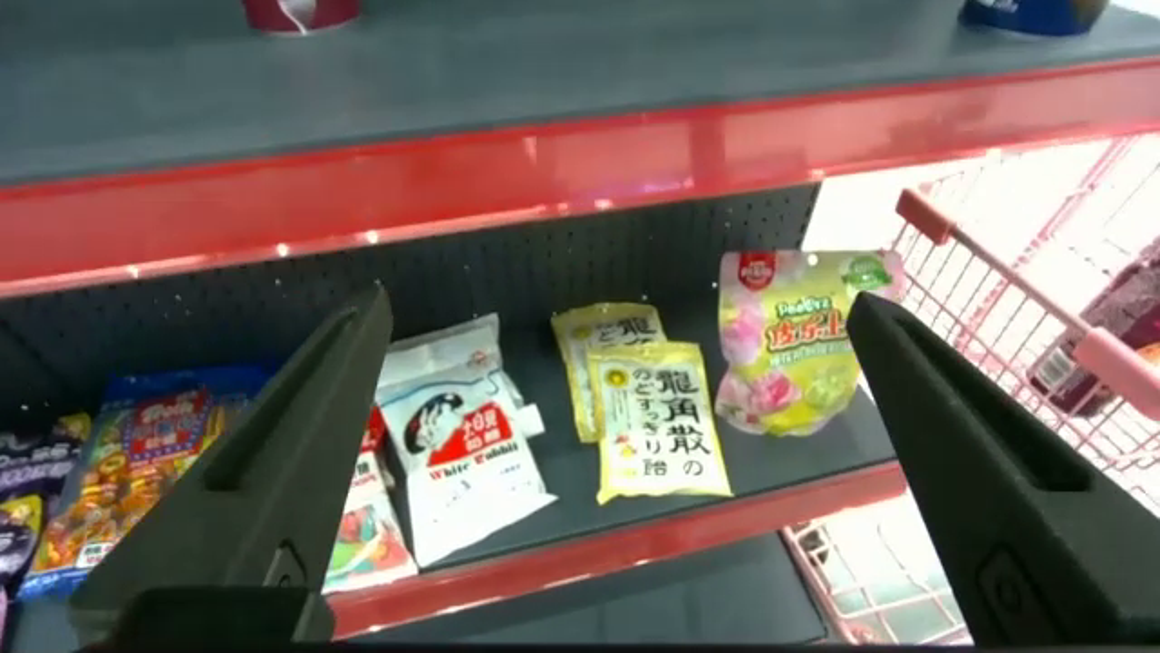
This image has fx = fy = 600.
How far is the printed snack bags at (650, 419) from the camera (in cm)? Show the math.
Actual size: about 12.6 cm
Edges: (596, 424), (714, 415)
Size in the image = sqrt((714 - 596)^2 + (424 - 415)^2) = 118 px
Depth = focal length * actual size / size in the image = 600 * 12.6 / 118 = 64.1 cm
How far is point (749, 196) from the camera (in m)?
0.698
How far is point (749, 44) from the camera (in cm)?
31.0
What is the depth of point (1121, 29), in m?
0.320
